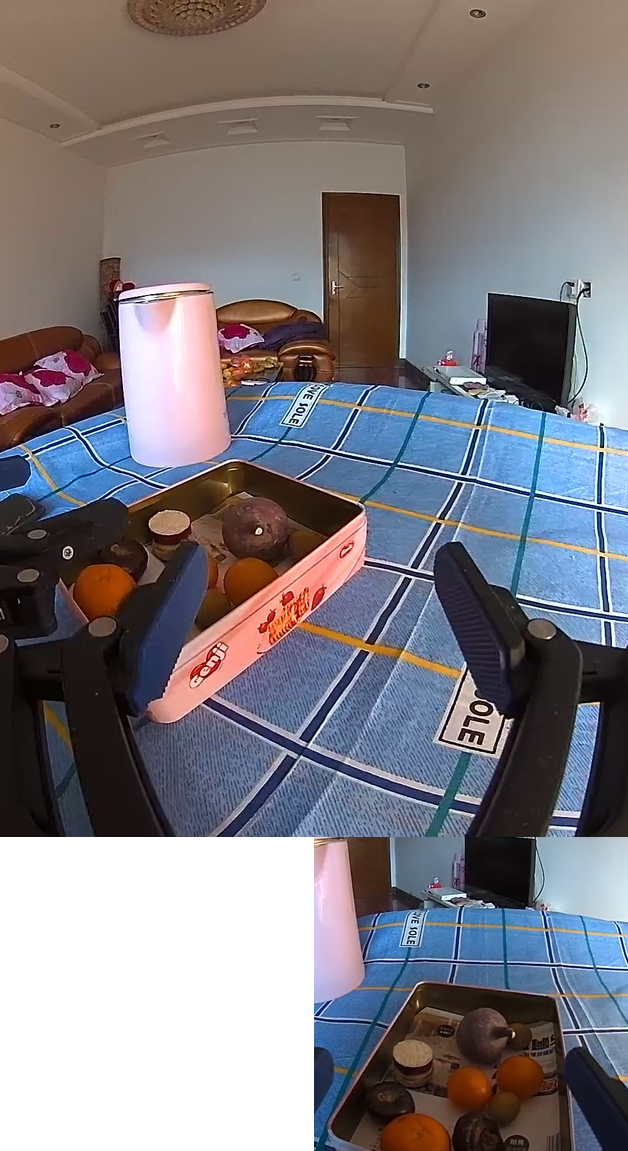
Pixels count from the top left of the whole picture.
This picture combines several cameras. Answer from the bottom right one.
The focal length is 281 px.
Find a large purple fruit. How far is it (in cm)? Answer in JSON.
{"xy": [483, 1035], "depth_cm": 23.6}
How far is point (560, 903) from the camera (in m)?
1.66
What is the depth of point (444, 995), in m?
0.31
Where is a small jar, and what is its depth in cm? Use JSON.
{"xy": [413, 1063], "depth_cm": 21.7}
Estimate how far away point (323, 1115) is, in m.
0.19
